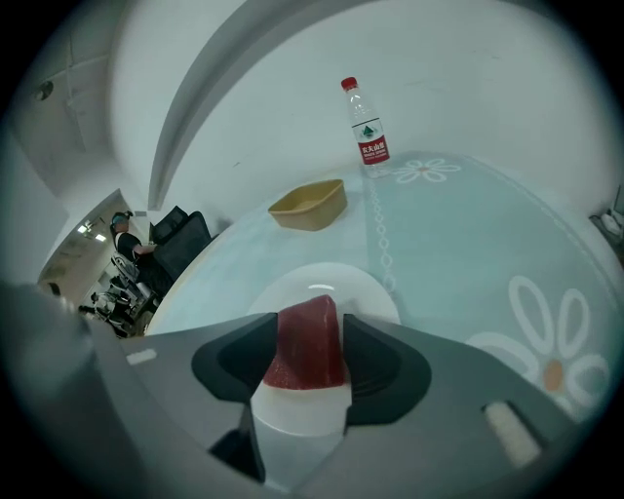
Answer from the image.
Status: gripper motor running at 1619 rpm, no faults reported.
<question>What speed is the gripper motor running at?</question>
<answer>1619 rpm</answer>
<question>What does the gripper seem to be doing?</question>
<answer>Handling a dark red object over a table</answer>
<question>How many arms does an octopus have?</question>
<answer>Eight</answer>
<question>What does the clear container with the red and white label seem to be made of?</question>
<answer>Plastic</answer>
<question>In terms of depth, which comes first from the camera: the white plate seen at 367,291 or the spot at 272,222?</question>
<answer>The white plate seen at 367,291</answer>
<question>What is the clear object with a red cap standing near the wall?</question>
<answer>A water bottle</answer>
